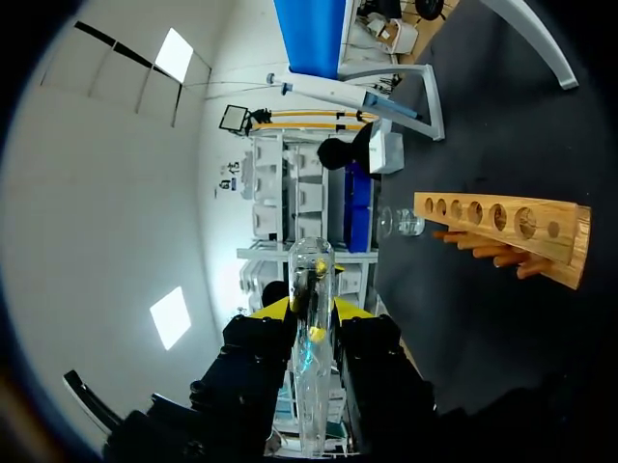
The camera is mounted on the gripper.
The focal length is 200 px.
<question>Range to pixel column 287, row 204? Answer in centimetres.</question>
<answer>221.6 centimetres.</answer>
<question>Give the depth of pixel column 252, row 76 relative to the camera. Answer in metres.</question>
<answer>2.144 metres.</answer>
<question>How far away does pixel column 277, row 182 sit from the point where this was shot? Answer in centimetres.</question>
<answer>182.0 centimetres.</answer>
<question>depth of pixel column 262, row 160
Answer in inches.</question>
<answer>71.0 inches.</answer>
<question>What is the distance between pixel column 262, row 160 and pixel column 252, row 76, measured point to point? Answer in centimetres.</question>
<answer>150.3 centimetres.</answer>
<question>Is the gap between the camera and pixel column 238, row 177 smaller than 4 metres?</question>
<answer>Yes.</answer>
